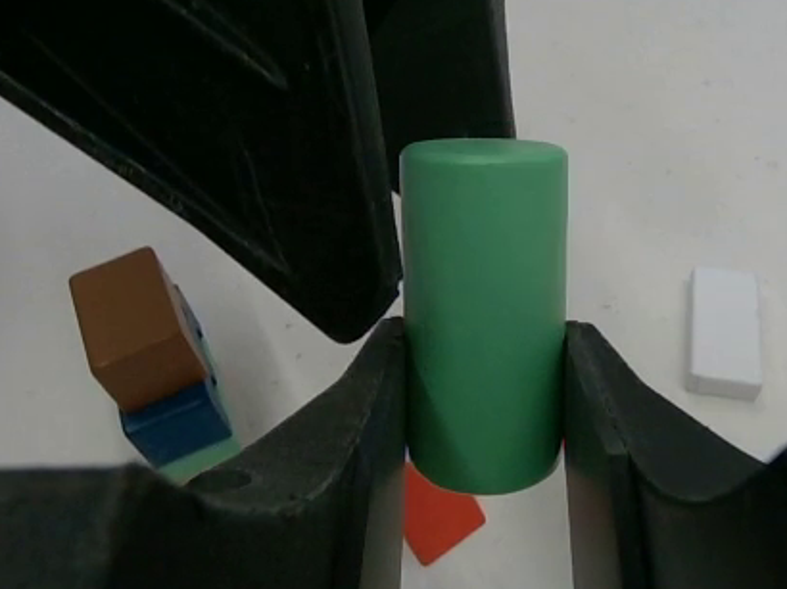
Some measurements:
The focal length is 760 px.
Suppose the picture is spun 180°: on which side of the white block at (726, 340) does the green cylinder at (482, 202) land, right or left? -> right
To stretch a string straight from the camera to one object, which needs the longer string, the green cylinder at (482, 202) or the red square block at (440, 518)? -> the red square block
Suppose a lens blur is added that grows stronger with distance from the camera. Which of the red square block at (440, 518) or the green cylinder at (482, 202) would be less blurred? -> the green cylinder
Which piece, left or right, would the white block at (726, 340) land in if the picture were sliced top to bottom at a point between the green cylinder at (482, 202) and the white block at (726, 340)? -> right
